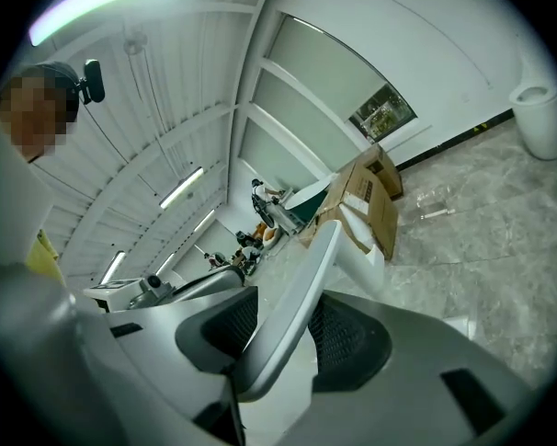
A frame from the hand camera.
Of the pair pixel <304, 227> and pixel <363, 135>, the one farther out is pixel <304, 227>.
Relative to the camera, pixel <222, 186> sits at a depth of 5.25m.
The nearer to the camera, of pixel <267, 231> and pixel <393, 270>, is pixel <393, 270>.
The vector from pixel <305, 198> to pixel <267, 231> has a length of 2.43m.
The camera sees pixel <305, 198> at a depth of 2.33m.
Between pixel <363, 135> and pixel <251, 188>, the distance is 3.50m.
